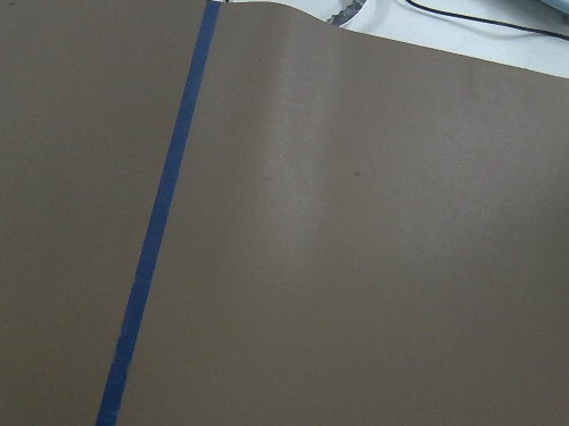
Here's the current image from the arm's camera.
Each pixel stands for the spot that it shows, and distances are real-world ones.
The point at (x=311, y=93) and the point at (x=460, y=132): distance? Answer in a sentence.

It comes to 110 mm.

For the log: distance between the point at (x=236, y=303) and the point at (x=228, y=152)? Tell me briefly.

About 100 mm.

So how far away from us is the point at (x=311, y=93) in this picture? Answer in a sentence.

The depth is 372 mm.

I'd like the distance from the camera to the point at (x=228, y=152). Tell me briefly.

Estimated at 348 mm.

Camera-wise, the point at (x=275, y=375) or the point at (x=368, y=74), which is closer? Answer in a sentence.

The point at (x=275, y=375) is in front.

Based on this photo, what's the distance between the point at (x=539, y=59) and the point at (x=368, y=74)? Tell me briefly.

Straight line: 274 mm.

